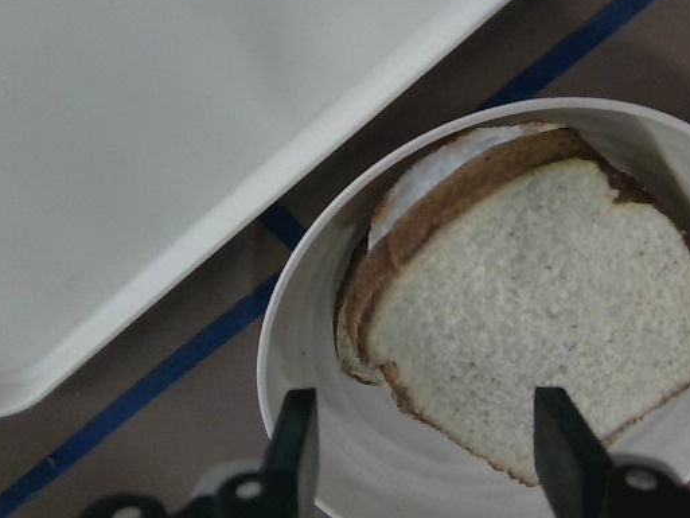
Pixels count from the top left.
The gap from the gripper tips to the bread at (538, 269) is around 5.8 centimetres.
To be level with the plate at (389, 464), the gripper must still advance 9.3 centimetres.
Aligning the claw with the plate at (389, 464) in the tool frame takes 0.7 centimetres to the left and 6.5 centimetres down.
